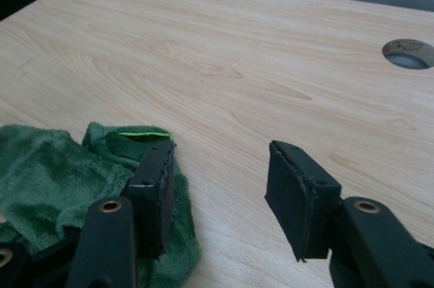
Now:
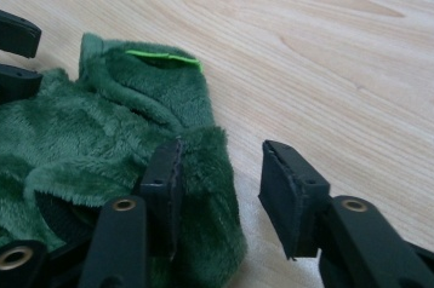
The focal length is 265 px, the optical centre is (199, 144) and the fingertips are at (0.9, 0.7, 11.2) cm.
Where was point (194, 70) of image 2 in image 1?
[165, 140]
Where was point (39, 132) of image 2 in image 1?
[62, 186]
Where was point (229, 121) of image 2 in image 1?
[197, 174]
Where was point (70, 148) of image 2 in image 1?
[85, 195]
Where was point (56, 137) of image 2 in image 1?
[74, 189]
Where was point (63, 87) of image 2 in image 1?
[72, 146]
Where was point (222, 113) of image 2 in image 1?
[191, 168]
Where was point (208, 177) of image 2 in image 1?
[175, 205]
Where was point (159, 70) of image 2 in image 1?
[141, 143]
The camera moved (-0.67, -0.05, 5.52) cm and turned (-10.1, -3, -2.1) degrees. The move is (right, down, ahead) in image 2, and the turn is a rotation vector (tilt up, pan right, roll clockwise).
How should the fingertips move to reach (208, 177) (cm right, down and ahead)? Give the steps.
In image 1: (175, 205)
Lens distortion: small, but the parallax is too slight for a reliable depth
Estimated depth ~ 8.6 cm
Right of the camera = (x - centre x) * depth / focal length = (208 - 199) * 8.6 / 265 = 0.3 cm
Down from the camera = (y - centre y) * depth / focal length = (177 - 144) * 8.6 / 265 = 1.1 cm
Offset = (right, down, depth) - fingertips = (0.3, 1.1, 8.6) - (0.9, 0.7, 11.2) = (-0.6, 0.4, -2.6) cm
If I closed now, would that point be between the fingertips? maybe
